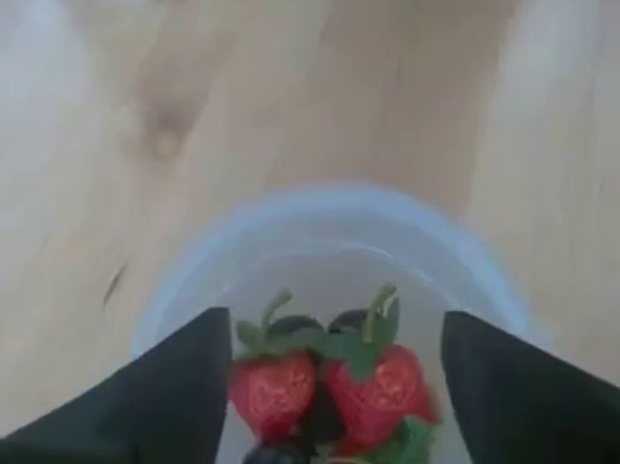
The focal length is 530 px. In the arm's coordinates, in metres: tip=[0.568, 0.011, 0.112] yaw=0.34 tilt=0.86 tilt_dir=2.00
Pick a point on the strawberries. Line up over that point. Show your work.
Strawberries: at (377, 397)
Where the gripper would land: (338, 420)
Gap right in the image ≈ 0.012 m
Gap up in the image ≈ 0.005 m
Image right, in the arm's axes = (cos(yaw), sin(yaw)) = (cos(0.34), sin(0.34)) = (0.943, 0.333)
Image up, in the arm's axes = (-sin(yaw), cos(yaw)) = (-0.333, 0.943)
Move = gap right × image right + gap up × image up = 0.012 × (0.943, 0.333) + 0.005 × (-0.333, 0.943) = (0.010, 0.009) m
New position = tip + move = (0.568, 0.011) + (0.010, 0.009) = (0.578, 0.020) m
Length of the move = √(0.010² + 0.009²) = 0.013 m
Lined up to begin with (within 0.02 m)? 0.013 < 0.02, so yes
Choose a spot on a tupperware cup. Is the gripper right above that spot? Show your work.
Tupperware cup: at (328, 247)
Where the gripper would land: (338, 420)
Gap right in the image ≈ -0.001 m
Gap up in the image ≈ 0.046 m
Image right, in the arm's axes = (cos(yaw), sin(yaw)) = (cos(0.34), sin(0.34)) = (0.943, 0.333)
Image up, in the arm's axes = (-sin(yaw), cos(yaw)) = (-0.333, 0.943)
Move = gap right × image right + gap up × image up = -0.001 × (0.943, 0.333) + 0.046 × (-0.333, 0.943) = (-0.016, 0.043) m
New position = tip + move = (0.568, 0.011) + (-0.016, 0.043) = (0.552, 0.054) m
Length of the move = √((-0.016)² + 0.043²) = 0.046 m
Lined up (within 0.02 m)? 0.046 ≥ 0.02, so no
